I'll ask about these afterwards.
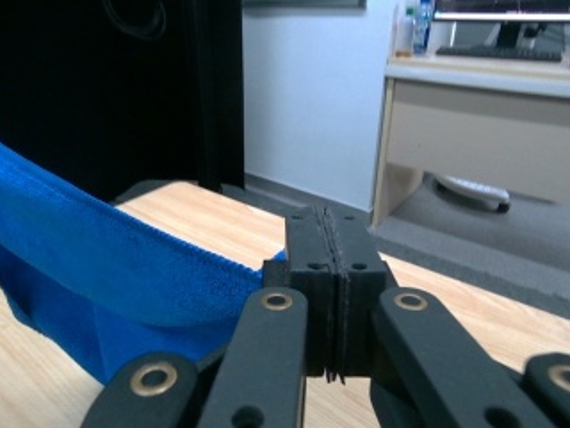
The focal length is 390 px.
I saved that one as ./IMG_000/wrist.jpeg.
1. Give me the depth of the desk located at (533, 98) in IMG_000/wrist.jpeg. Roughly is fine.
About 4 feet
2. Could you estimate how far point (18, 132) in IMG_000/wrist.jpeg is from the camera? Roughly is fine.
About 4 feet
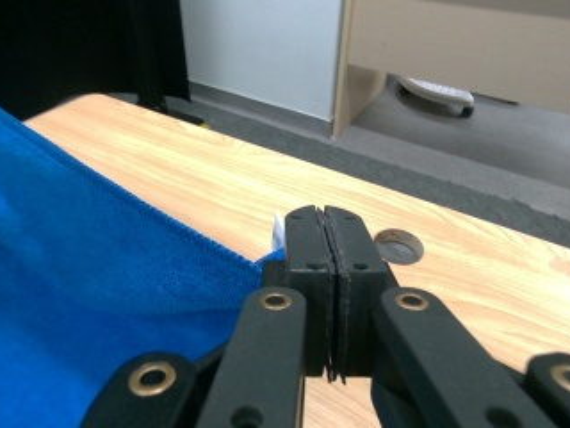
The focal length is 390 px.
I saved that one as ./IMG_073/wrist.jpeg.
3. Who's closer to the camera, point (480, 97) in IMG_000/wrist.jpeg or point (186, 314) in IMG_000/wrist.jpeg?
Point (186, 314) in IMG_000/wrist.jpeg
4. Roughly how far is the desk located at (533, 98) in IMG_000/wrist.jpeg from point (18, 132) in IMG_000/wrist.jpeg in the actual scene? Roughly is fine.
About 6 feet
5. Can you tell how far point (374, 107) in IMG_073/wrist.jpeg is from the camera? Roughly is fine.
About 6 feet
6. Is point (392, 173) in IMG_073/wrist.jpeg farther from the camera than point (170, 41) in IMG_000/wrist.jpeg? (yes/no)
No
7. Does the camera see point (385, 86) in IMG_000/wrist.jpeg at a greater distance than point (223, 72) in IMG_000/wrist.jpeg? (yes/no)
No
